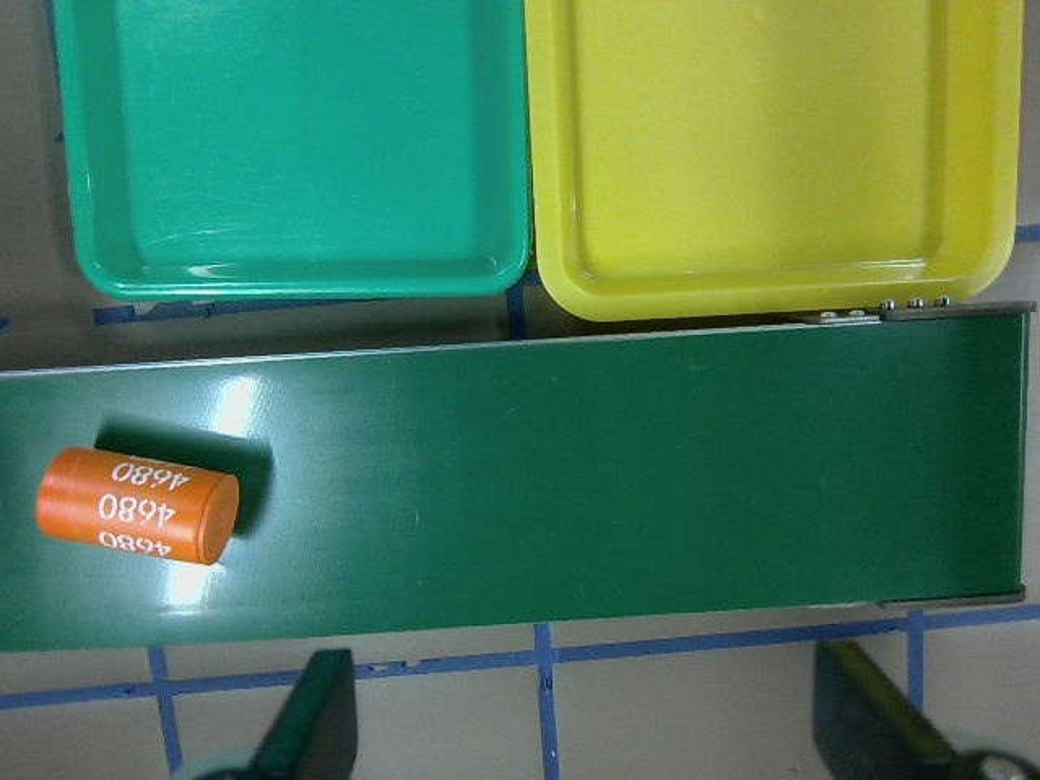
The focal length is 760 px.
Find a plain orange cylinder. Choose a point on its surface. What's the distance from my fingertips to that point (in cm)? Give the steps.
Where the fingertips would meet: at (578, 662), depth ~ 16.0 cm
Plain orange cylinder: at (106, 499), depth ~ 37.1 cm
Ahead = object depth - fingertip depth = 37.1 - 16.0 = 21.1 cm
Right of the fingertips ~ -21.7 cm
Down from the fingertips ~ -0.4 cm
Distance = sqrt(ahead**2 + right**2 + down**2) = sqrt(21.1**2 + (-21.7)**2 + (-0.4)**2) = 30.3 cm
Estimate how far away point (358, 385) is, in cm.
38.6
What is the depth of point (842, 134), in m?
0.433
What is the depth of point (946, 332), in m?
0.382
